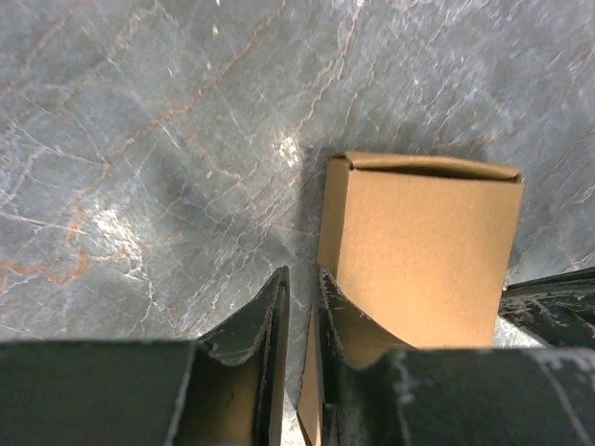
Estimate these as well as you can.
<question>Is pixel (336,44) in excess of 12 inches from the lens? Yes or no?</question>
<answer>No.</answer>
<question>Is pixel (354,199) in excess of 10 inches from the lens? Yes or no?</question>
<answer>No.</answer>
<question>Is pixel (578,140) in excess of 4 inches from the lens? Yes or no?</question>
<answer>Yes.</answer>
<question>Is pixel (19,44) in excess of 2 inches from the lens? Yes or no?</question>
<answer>Yes.</answer>
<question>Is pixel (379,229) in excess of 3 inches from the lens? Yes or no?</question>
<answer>Yes.</answer>
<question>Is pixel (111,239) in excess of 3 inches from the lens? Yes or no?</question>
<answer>Yes.</answer>
